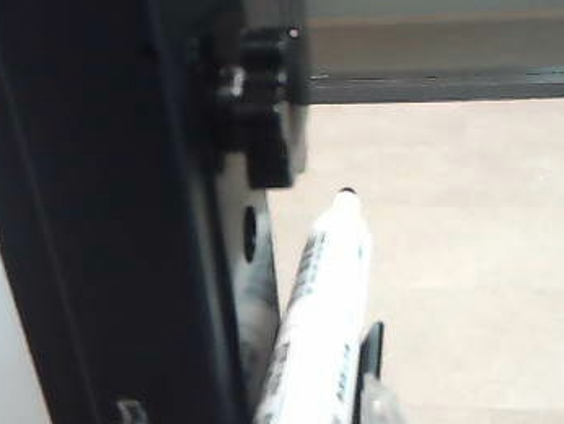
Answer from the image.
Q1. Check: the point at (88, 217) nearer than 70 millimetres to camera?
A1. no

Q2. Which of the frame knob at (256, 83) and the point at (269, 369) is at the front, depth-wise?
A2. the frame knob at (256, 83)

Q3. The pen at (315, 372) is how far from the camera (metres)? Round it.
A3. approximately 0.12 metres

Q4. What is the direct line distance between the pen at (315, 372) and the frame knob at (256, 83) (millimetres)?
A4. approximately 50 millimetres

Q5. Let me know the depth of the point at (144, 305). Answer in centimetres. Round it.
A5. approximately 10 centimetres

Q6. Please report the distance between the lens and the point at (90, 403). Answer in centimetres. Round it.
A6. approximately 12 centimetres

